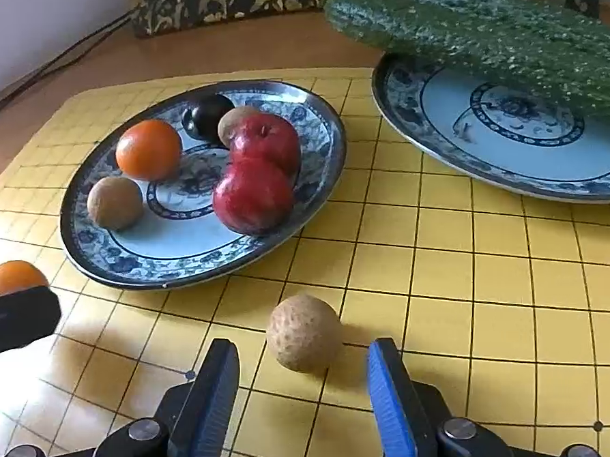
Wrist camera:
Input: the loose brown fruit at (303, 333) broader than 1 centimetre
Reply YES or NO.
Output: YES
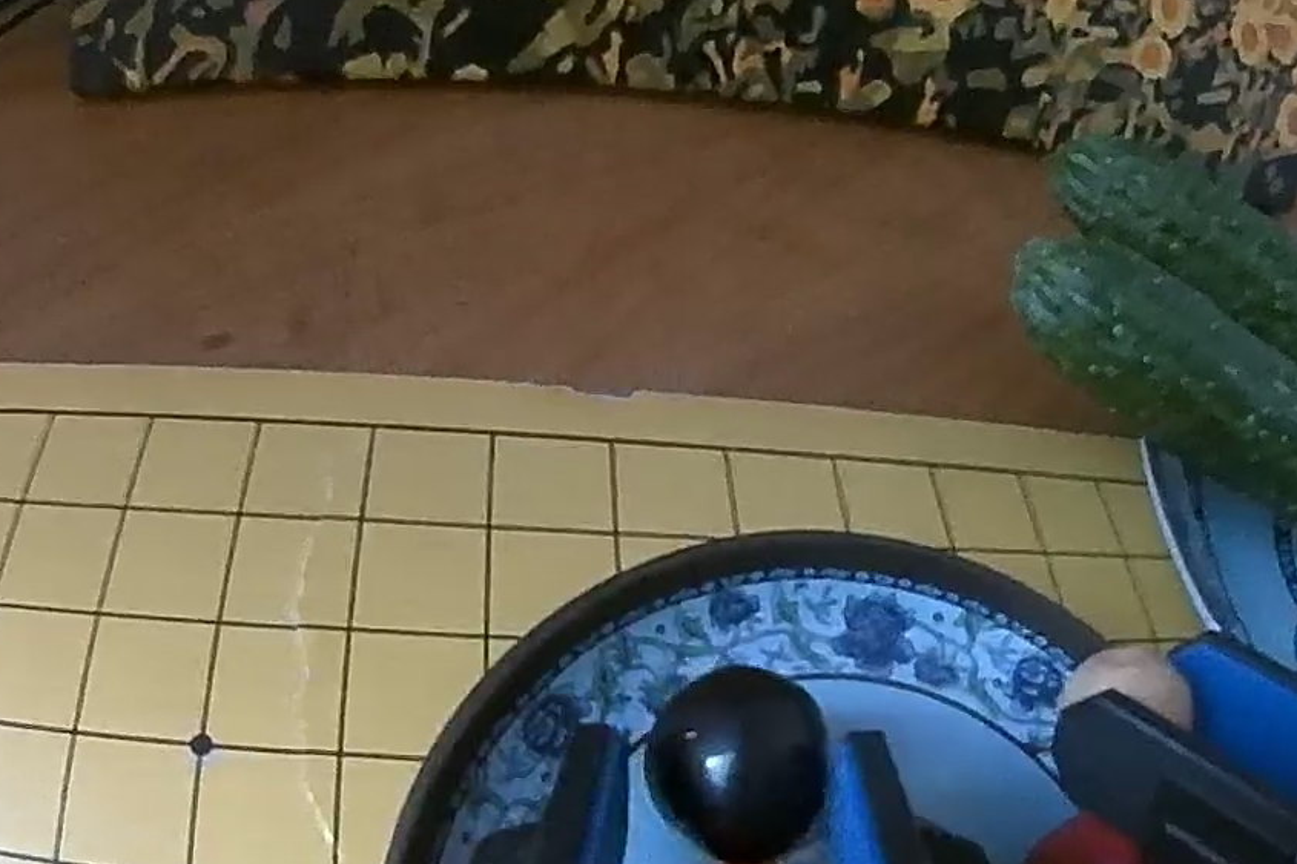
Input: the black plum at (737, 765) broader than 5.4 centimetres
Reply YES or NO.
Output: NO
